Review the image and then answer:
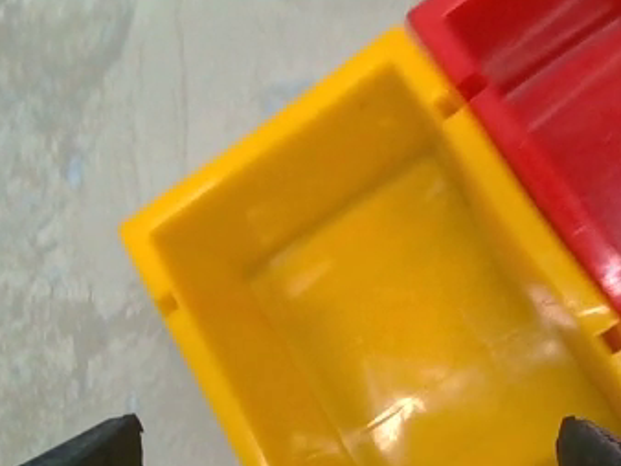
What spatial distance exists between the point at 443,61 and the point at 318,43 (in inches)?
4.65

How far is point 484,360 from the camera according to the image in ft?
0.907

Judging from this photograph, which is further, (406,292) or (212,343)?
(406,292)

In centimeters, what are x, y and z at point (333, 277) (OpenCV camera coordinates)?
(1.0, 1.9, 30.5)

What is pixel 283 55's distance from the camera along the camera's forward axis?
341 millimetres

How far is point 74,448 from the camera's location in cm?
12.2

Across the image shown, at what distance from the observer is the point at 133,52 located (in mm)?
368

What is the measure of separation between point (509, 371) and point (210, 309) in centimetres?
11.8

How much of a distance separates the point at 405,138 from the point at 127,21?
170 millimetres

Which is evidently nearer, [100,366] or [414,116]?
[414,116]

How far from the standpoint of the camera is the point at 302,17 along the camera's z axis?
0.343 metres

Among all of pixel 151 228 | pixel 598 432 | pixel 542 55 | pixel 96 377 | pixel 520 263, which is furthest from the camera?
pixel 96 377

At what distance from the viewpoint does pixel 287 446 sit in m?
0.236

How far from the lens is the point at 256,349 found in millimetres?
269

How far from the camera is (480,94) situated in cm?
22.3

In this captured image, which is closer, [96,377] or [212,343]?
[212,343]

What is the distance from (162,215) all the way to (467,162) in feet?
0.337

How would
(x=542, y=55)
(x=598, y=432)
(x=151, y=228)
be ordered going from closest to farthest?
(x=598, y=432) < (x=151, y=228) < (x=542, y=55)

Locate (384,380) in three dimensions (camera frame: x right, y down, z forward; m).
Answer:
(0.030, 0.060, 0.287)

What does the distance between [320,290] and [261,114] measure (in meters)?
0.088

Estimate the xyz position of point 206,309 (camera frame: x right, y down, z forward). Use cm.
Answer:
(-3.6, 2.7, 25.2)

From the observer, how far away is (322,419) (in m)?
0.285

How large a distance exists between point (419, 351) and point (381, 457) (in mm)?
46
